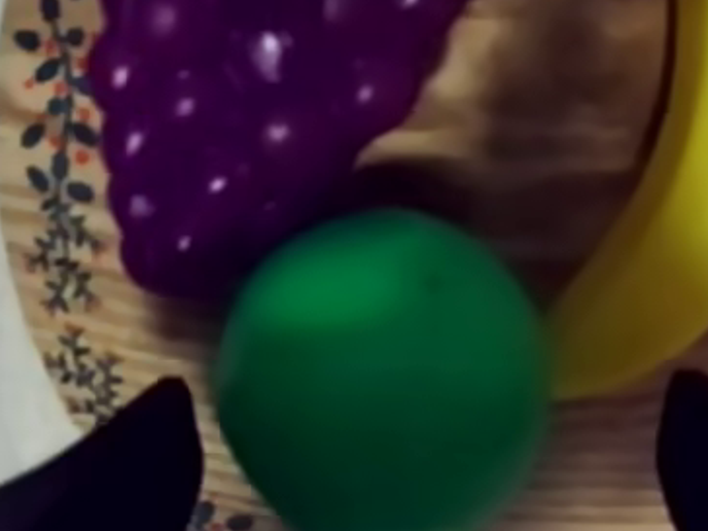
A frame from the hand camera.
If I stand where the camera is, which way do I move my hand to go from the green pear to the purple grapes seen at <271, 45>, left or right? Left.
If a reach ended at the purple grapes seen at <271, 45> instead of the green pear, which way must the arm go to fix it, right or left? Right.
